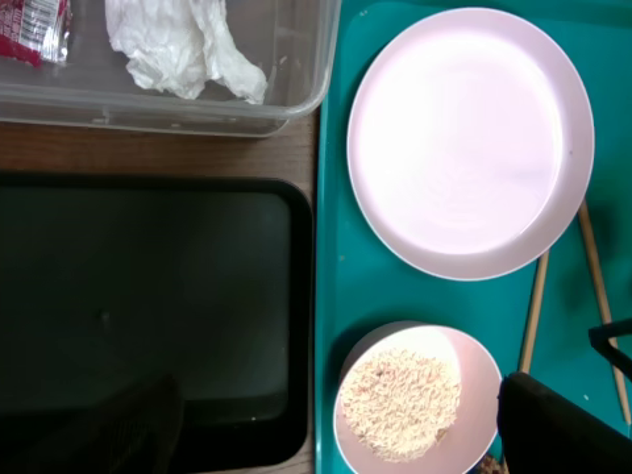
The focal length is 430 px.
1. In the left-right direction, how far is the black tray at column 102, row 281 from the fingers? Answer in a sentence.
The side offset from the fingertips to the black tray at column 102, row 281 works out to 0.158 m left.
2. Distance and direction, both horizontal and vertical, from the gripper's aim to the teal tray at column 628, row 41? Answer in a sentence.
Aiming the tool tip at the teal tray at column 628, row 41 without moving forward requires 0.227 m right and 0.065 m up.
3. Give the depth of the white plate at column 470, row 138 relative to the camera. Answer in a sentence.
In camera coordinates, the white plate at column 470, row 138 has a depth of 0.314 m.
4. For alignment with the white plate at column 470, row 138, what lateral step should the arm take? Answer in a sentence.
Measured sideways from the fingers, the position of the white plate at column 470, row 138 is 0.094 m right.
5. Compute the distance along the gripper's forward axis from the finger tips to the teal tray at column 628, row 41. Answer in a sentence.
Looking down the gripper's axis, the fingertips are behind the teal tray at column 628, row 41 by 0.300 m.
6. How far across, left or right, is the chopstick at column 582, row 211 from the jaws? Answer in a sentence.
The lateral move that lines the hand up with the chopstick at column 582, row 211 is 0.191 m right.
